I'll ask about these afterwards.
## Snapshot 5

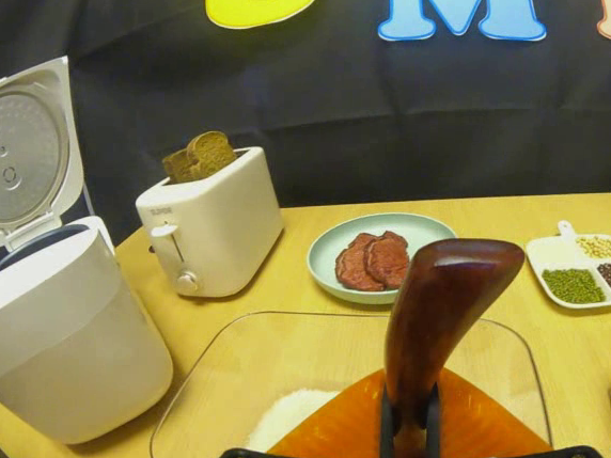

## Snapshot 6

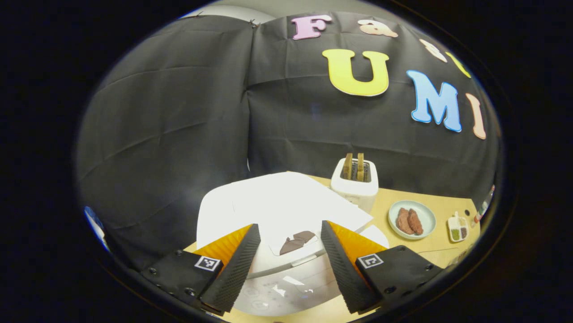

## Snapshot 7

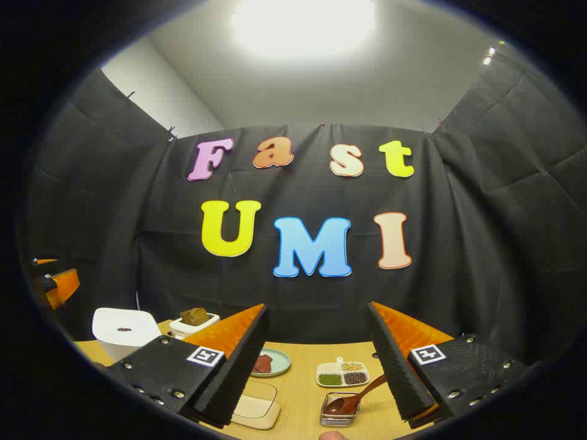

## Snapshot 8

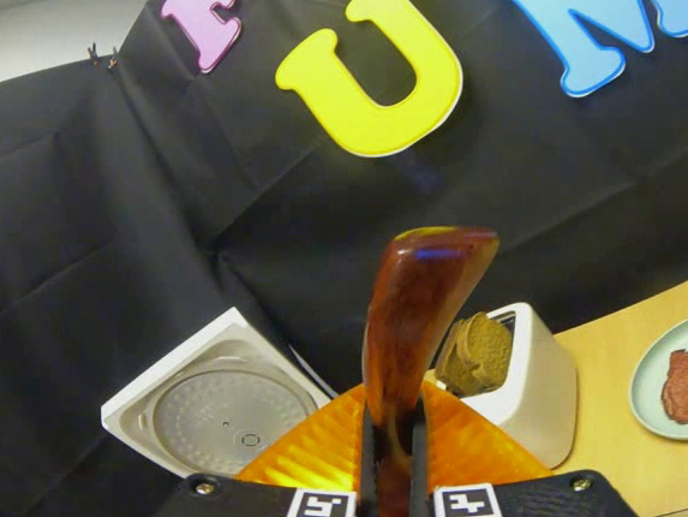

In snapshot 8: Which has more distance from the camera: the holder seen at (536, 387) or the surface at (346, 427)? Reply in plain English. The holder seen at (536, 387) sits farther back.
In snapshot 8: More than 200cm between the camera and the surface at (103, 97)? No.
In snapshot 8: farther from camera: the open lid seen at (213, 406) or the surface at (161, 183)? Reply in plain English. The surface at (161, 183) is the more distant one.
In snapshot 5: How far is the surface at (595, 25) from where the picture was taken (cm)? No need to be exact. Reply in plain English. 41cm or so.
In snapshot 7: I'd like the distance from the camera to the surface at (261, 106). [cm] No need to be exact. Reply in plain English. I'd say 256cm.
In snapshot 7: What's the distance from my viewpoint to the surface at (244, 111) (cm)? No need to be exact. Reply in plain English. Somewhere near 270cm.
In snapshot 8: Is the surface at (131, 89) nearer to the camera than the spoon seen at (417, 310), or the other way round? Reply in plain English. The nearer one is the spoon seen at (417, 310).
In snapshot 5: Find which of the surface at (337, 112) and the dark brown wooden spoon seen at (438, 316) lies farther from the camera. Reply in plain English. It's the surface at (337, 112).
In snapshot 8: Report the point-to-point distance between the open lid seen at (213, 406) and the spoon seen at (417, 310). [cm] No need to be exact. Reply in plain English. Around 40cm.
